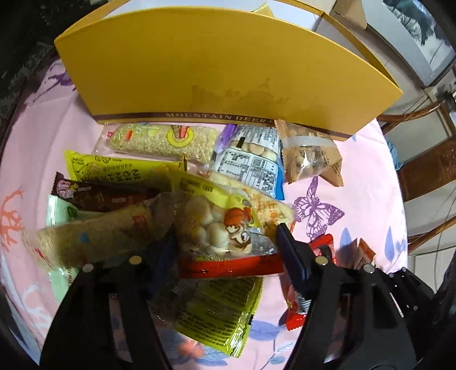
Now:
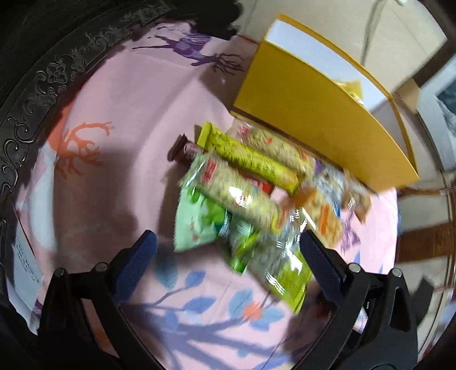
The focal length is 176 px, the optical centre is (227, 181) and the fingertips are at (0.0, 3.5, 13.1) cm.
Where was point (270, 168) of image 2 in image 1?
[131, 171]
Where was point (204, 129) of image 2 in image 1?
[66, 160]
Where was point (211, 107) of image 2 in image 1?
[82, 128]
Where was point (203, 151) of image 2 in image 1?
[70, 183]
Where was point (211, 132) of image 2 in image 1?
[71, 159]
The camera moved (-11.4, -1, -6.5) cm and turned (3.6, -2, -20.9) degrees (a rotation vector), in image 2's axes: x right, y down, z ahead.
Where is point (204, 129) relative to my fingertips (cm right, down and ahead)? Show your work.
In image 1: (66, 160)
Lens distortion: too large to triangulate
Depth ≈ 19.3 cm
Right of the camera ≈ -2.7 cm
Down from the camera ≈ -5.9 cm
Offset = (right, down, depth) - fingertips = (-2.7, -5.9, 19.3) - (0.0, 3.5, 13.1) = (-2.7, -9.4, 6.2) cm
Between the fingers? no
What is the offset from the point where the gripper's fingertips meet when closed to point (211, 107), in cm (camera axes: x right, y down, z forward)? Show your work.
In image 1: (82, 128)
Lens distortion: too large to triangulate
Depth ≈ 22.5 cm
Right of the camera ≈ -2.1 cm
Down from the camera ≈ -10.1 cm
Offset = (right, down, depth) - fingertips = (-2.1, -10.1, 22.5) - (0.0, 3.5, 13.1) = (-2.1, -13.6, 9.4) cm
Between the fingers? no
